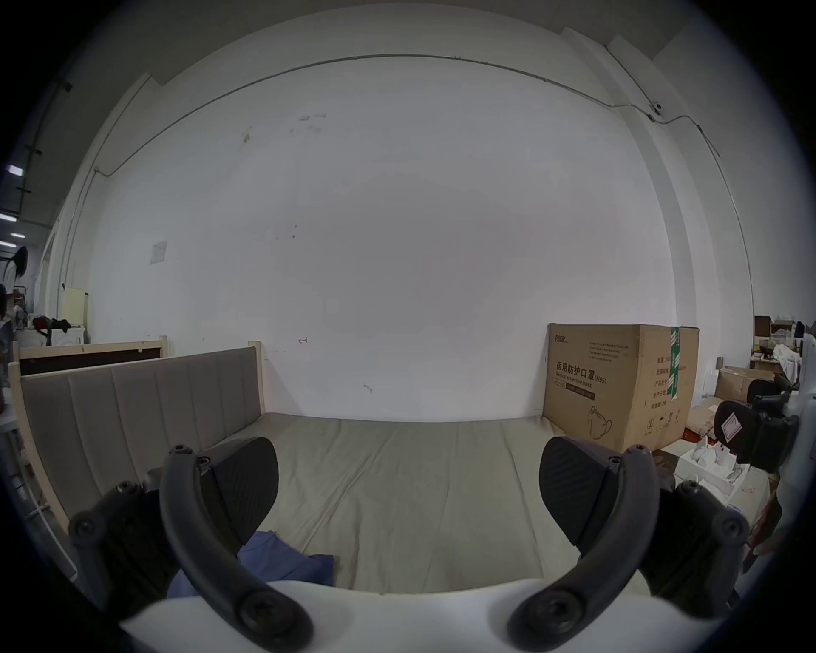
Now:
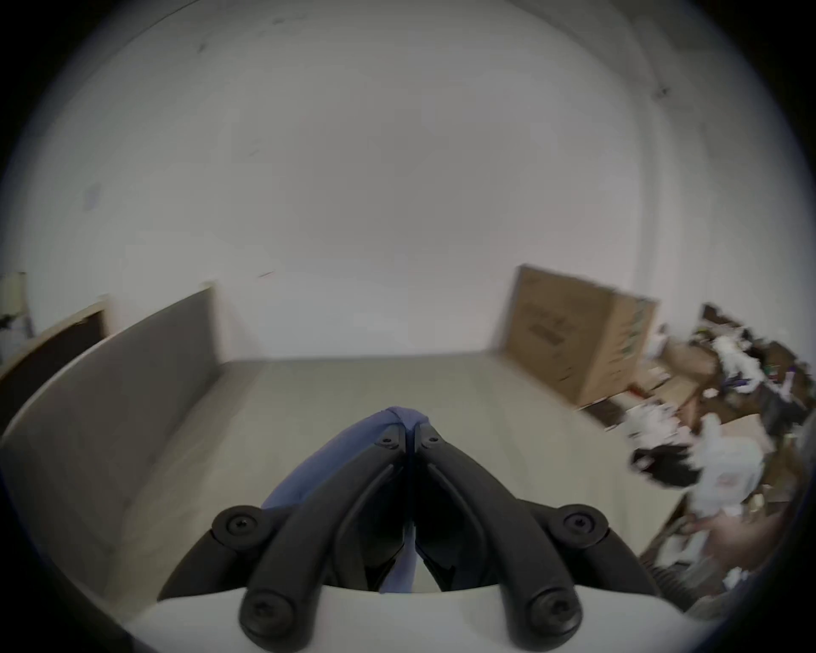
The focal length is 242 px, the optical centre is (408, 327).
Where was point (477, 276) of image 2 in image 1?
[506, 339]
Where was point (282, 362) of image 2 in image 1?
[316, 420]
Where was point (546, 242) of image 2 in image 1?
[575, 295]
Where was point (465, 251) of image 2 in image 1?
[490, 315]
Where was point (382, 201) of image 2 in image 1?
[406, 274]
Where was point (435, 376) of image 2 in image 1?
[462, 441]
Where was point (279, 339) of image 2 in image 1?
[315, 398]
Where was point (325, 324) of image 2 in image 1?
[357, 387]
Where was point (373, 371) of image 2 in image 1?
[399, 434]
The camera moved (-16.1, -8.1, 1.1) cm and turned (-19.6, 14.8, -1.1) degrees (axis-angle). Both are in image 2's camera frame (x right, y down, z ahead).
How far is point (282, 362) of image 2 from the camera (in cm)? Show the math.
Same point in image 1: (316, 420)
Lens distortion: too large to triangulate
Estimated depth ≈ 103.7 cm
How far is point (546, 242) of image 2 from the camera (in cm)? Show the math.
Same point in image 1: (575, 295)
Lens distortion: too large to triangulate
Estimated depth ≈ 117.4 cm
